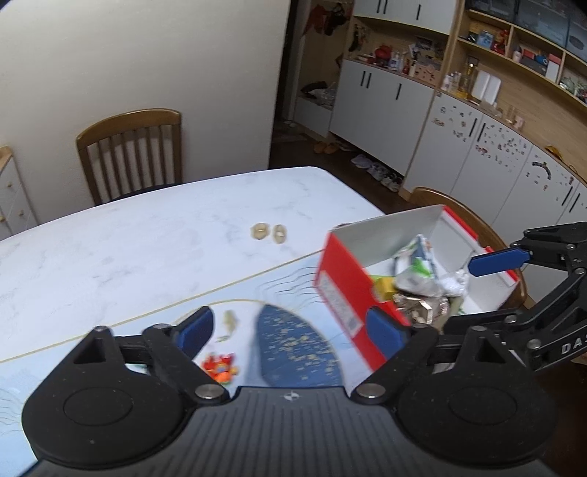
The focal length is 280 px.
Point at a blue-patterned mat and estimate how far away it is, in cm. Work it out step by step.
Location: (297, 349)
Endpoints: (254, 346), (330, 346)
Size in pixels = 330 − 254 = 76 px
Physical size ≈ 9.9 cm
Distance from the camera = focal length × physical size / size in pixels = 280 × 9.9 / 76 = 36.5 cm
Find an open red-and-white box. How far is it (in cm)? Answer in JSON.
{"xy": [345, 290], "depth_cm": 34.6}
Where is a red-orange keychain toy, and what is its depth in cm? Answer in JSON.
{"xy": [220, 367], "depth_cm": 28.8}
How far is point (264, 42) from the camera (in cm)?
101.7
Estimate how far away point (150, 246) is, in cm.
42.7
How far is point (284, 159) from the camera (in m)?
2.437
